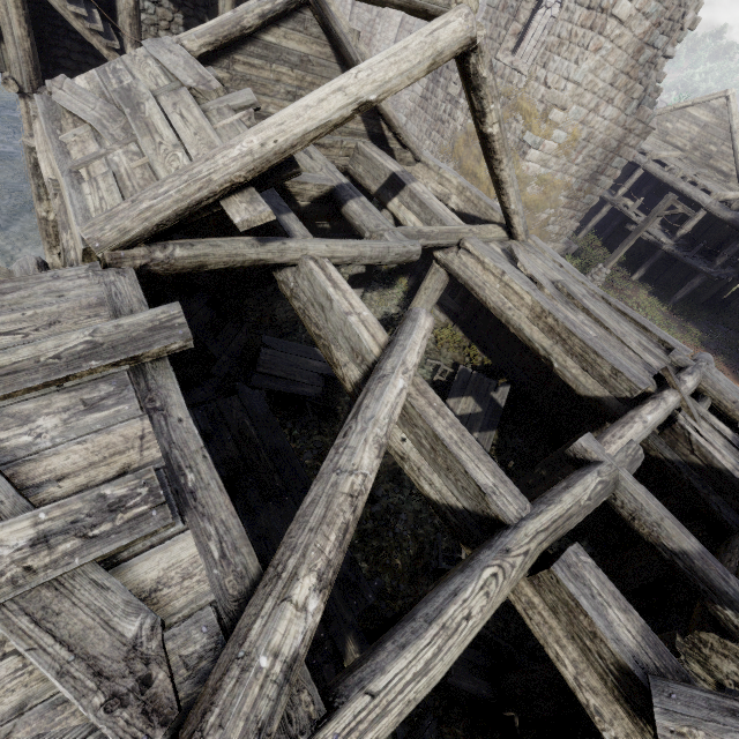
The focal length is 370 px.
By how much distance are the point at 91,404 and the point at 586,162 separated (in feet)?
61.5

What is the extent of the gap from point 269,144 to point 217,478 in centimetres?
359

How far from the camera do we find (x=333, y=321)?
4914 millimetres

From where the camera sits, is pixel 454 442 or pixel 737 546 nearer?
pixel 454 442

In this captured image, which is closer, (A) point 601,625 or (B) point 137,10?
(A) point 601,625

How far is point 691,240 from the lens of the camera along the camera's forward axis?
21.1m

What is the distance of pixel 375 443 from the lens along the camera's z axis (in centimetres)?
304

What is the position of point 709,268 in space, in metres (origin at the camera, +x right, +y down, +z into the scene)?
(17.26, -5.13, 18.75)

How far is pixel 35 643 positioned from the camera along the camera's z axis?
1976 mm

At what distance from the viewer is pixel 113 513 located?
2.38 metres

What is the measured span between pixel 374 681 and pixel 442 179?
37.6 ft

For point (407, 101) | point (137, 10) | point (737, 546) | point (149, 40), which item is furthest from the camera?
point (407, 101)

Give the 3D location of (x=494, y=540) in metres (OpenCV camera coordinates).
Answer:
(1.10, 1.50, 3.24)

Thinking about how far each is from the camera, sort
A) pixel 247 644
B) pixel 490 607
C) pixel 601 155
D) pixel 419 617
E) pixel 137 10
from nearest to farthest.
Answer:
pixel 247 644 < pixel 419 617 < pixel 490 607 < pixel 137 10 < pixel 601 155

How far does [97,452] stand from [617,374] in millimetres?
6950

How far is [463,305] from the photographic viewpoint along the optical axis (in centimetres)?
1147

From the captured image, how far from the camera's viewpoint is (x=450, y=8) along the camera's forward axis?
447 cm

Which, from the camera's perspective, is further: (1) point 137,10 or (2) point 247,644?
(1) point 137,10

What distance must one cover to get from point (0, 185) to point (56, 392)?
15930 millimetres

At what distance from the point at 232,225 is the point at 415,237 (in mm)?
5475

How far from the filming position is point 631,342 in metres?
7.09

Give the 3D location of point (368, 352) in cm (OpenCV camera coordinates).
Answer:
(-1, -20, 442)

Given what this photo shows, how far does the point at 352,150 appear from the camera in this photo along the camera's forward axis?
9.88 m
